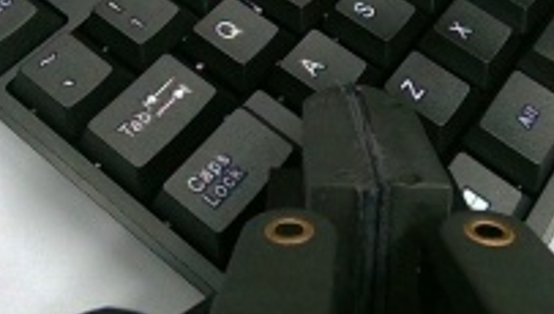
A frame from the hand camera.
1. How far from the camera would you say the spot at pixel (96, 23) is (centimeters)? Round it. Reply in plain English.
The camera sees the spot at pixel (96, 23) at a depth of 12cm.
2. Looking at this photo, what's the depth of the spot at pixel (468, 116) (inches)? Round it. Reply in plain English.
The estimated depth of the spot at pixel (468, 116) from the camera is 5in.
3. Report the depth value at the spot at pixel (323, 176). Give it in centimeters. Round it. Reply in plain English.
The z-distance from the camera to the spot at pixel (323, 176) is 7cm.
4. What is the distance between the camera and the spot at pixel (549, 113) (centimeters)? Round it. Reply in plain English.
The range from the camera to the spot at pixel (549, 113) is 12cm.
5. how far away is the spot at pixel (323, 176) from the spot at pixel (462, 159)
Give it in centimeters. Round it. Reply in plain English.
The actual distance between the spot at pixel (462, 159) and the spot at pixel (323, 176) is close to 5cm.
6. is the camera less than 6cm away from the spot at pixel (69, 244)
nope
